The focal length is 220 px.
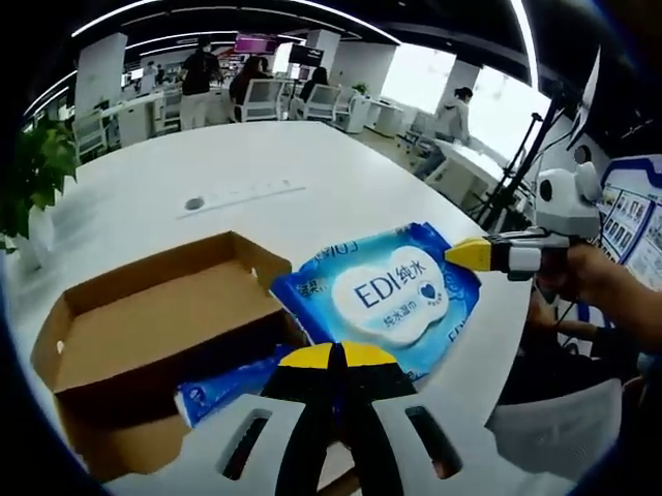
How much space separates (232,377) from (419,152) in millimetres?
4304

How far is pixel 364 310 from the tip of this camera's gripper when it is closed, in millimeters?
24

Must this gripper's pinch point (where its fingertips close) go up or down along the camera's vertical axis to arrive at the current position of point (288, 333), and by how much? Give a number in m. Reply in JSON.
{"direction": "down", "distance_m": 0.023}

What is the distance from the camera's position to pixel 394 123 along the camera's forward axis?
4.152 metres

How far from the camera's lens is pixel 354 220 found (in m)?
0.435

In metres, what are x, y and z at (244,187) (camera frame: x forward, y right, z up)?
(0.429, -0.201, 0.126)

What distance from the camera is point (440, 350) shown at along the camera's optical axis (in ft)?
0.449

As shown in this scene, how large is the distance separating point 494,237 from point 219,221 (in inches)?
15.81

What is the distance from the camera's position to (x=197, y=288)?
0.205 metres

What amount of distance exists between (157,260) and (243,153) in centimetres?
45.4

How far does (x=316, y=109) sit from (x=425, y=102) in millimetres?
3050

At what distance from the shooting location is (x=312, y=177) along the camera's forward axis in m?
0.526

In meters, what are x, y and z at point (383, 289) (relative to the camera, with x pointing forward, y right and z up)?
(0.153, 0.032, -0.031)

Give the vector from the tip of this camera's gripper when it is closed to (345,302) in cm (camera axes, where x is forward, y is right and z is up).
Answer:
(1.1, 0.8, 1.5)

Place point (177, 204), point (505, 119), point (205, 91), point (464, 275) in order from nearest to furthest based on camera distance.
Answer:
1. point (464, 275)
2. point (177, 204)
3. point (205, 91)
4. point (505, 119)

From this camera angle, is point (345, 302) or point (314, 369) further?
point (345, 302)

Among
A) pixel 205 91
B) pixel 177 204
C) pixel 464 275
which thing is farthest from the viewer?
pixel 205 91

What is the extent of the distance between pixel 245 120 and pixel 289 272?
2530 millimetres

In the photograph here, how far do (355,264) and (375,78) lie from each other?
624.4 cm

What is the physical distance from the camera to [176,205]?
34.1cm

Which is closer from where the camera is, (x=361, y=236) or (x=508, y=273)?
(x=508, y=273)

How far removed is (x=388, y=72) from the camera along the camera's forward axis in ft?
13.744

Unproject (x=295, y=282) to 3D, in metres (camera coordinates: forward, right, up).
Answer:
(0.134, -0.027, -0.023)

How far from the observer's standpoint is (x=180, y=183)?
15.45 inches

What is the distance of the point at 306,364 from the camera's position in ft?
0.282

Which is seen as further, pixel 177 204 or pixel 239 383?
pixel 177 204

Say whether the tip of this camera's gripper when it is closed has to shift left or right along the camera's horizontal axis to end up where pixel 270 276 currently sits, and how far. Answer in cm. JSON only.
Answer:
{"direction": "left", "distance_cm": 5.9}
